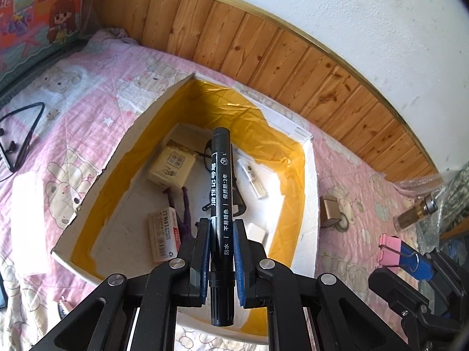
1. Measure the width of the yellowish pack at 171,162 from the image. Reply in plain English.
Maybe 0.054 m.
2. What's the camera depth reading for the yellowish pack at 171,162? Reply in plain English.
That's 0.286 m.
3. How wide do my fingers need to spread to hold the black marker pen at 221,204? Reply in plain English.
0.013 m or so.
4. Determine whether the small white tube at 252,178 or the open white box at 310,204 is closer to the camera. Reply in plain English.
The open white box is closest.
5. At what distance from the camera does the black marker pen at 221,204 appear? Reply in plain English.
Depth: 0.118 m.
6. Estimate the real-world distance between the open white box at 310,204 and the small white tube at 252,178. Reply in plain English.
Looks like 0.137 m.
